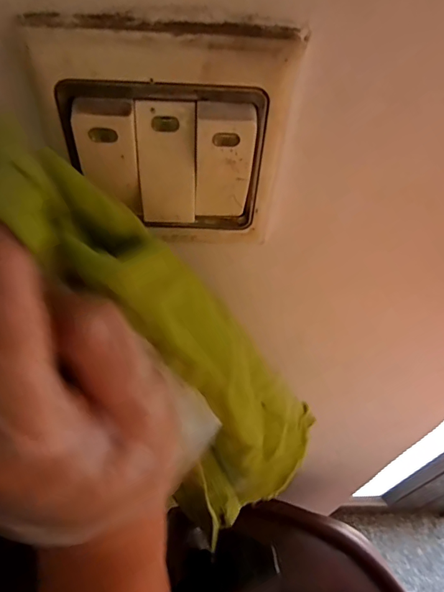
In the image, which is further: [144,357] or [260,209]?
[260,209]

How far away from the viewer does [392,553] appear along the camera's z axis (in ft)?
3.867

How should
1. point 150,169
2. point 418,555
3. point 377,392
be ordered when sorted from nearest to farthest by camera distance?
point 150,169
point 377,392
point 418,555

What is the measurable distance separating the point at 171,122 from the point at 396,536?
136.6cm

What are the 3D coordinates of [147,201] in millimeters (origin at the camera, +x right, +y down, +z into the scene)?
(-28, -35, 165)

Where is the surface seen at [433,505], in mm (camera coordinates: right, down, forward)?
(601, 597, 1255)

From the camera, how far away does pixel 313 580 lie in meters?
0.451

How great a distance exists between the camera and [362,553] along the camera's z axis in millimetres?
468

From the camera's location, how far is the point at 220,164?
0.153 metres

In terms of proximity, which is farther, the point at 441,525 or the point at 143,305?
the point at 441,525

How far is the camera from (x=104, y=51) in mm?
129

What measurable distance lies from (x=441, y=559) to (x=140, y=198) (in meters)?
1.397

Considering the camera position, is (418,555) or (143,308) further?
(418,555)

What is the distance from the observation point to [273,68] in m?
0.134

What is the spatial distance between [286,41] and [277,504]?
17.43 inches

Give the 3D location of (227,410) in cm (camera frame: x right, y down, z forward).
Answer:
(0.3, 5.0, 19.2)

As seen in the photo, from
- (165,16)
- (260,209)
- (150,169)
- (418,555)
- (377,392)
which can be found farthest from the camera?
(418,555)

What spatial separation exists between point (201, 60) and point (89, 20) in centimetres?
3.4

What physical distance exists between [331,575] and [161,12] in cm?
51.4

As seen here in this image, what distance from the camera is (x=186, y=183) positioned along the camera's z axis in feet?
0.526

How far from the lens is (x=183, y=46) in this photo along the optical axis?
0.423 feet

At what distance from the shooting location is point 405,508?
4.081 ft

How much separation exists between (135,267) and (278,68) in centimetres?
7.6
